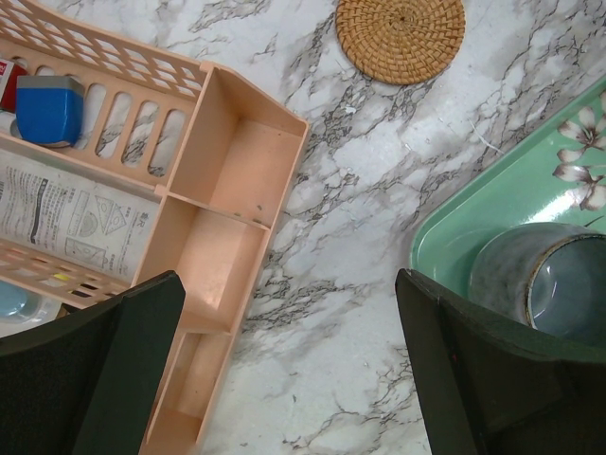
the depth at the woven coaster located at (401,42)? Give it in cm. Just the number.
30.7
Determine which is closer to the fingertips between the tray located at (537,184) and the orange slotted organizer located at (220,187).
orange slotted organizer
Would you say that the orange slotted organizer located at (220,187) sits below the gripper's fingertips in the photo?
no
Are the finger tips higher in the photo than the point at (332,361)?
yes
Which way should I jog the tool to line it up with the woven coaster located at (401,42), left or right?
right
